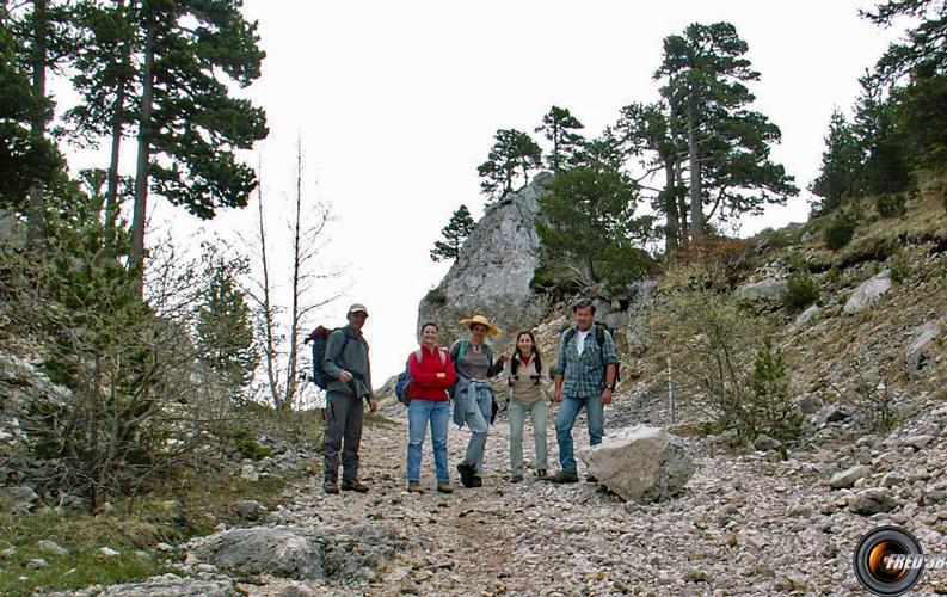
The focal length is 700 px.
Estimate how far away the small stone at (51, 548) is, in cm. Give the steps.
Edges: (37, 543), (69, 552)
True span ≈ 24.2 cm
Span in pixels = sqrt((69 - 37)^2 + (552 - 543)^2) = 33 px
Depth = focal length * true span / span in pixels = 700 * 24.2 / 33 = 513.3 cm
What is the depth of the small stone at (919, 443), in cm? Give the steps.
Edges: (902, 444), (933, 439)
True span ≈ 32.9 cm
Span in pixels = sqrt((933 - 902)^2 + (444 - 439)^2) = 31 px
Depth = focal length * true span / span in pixels = 700 * 32.9 / 31 = 742.9 cm
